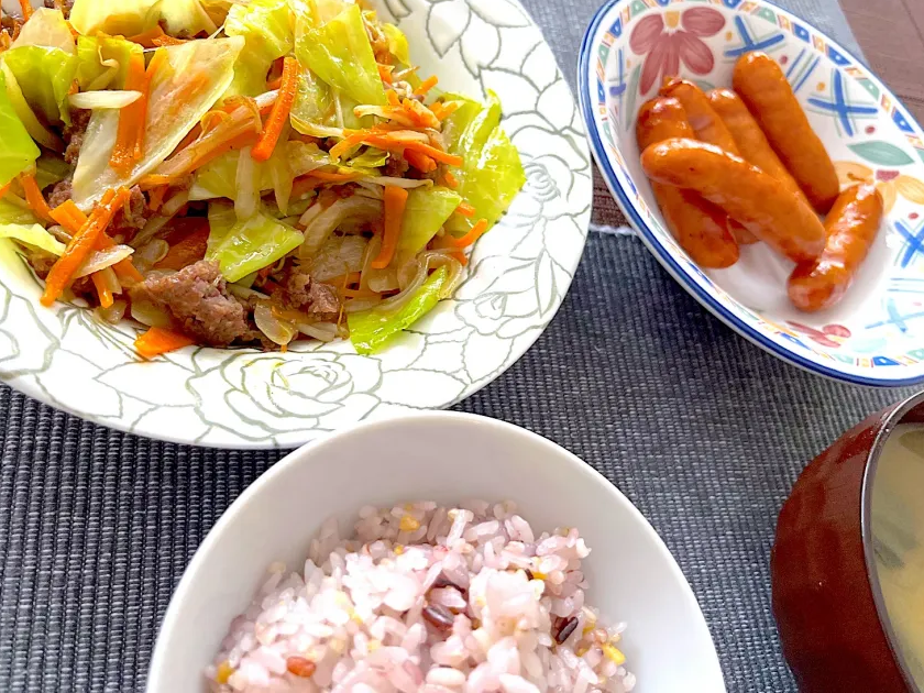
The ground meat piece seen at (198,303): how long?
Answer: 3.4 centimeters
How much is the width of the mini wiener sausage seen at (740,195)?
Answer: 1.9 centimeters
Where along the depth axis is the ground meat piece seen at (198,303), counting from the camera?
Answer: 29.3 centimeters
